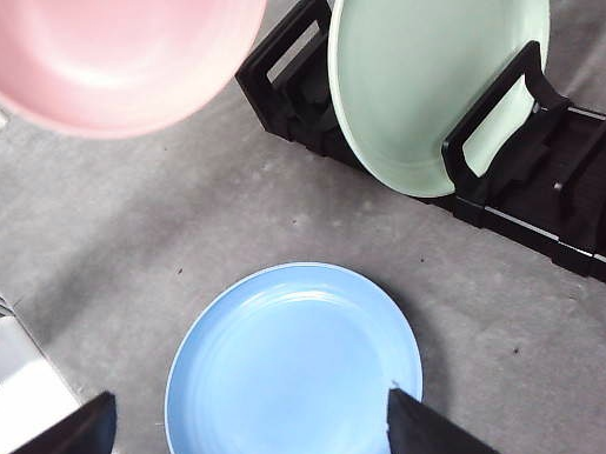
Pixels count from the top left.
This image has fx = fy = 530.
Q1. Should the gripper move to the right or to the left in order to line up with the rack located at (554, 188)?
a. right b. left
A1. a

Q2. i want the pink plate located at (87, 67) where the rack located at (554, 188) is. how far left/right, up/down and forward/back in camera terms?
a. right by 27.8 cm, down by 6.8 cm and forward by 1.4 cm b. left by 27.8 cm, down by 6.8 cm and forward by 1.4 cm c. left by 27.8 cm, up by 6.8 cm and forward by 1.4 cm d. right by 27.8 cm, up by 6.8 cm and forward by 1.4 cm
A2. a

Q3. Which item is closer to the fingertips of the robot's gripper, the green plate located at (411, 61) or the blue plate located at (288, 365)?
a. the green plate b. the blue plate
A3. b

